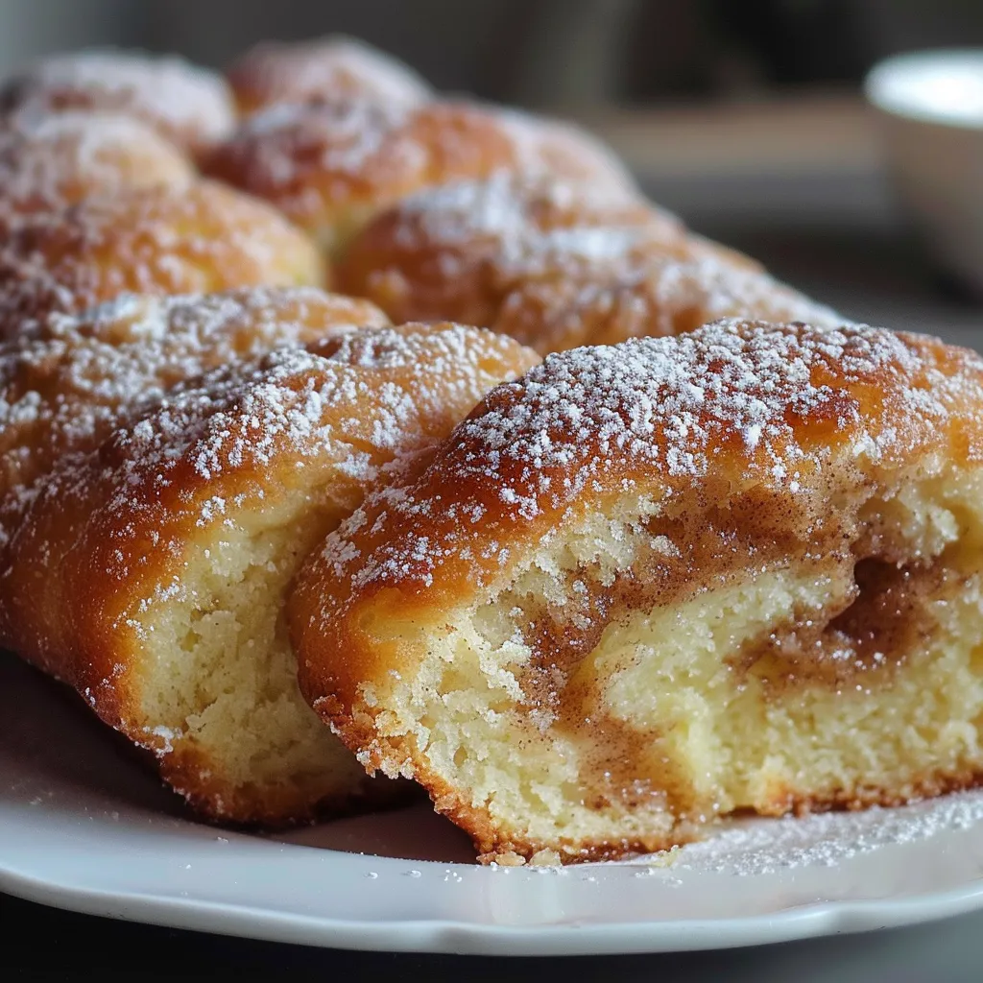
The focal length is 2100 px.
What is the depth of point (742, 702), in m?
0.307
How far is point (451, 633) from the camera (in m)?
0.282
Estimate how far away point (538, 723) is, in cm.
29.3
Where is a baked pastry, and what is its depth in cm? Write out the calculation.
Pixel: (385, 157)
Opposite edges: (203, 166), (610, 155)
Apparent size = sqrt((610 - 203)**2 + (166 - 155)**2) = 407 px
Real size ~ 9.0 cm
Depth = focal length * real size / apparent size = 2100 * 9.0 / 407 = 46.4 cm
